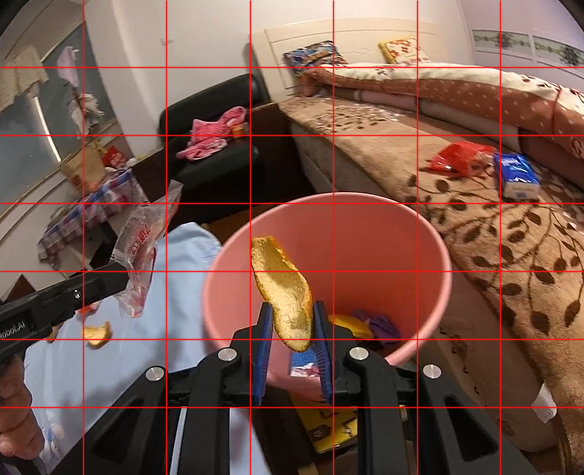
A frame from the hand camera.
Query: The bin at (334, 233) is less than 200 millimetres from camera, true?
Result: no
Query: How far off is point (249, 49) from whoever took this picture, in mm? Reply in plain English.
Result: Point (249, 49) is at a depth of 1414 millimetres.
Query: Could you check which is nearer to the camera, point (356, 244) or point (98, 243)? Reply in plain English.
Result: From the camera's viewpoint, the closer of point (356, 244) and point (98, 243) is point (356, 244).
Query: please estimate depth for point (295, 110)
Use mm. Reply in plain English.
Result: From where the picture was taken, point (295, 110) is about 1096 millimetres away.
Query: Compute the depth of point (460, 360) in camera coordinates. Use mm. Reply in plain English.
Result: The depth at point (460, 360) is 255 millimetres.
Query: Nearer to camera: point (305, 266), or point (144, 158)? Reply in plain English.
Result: For point (305, 266) versus point (144, 158), closer to the camera is point (305, 266).
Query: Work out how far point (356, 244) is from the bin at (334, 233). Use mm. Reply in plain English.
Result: distance from point (356, 244) to the bin at (334, 233) is roughly 31 millimetres
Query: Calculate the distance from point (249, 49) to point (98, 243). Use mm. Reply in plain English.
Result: A straight line from point (249, 49) to point (98, 243) would be 2049 millimetres long.
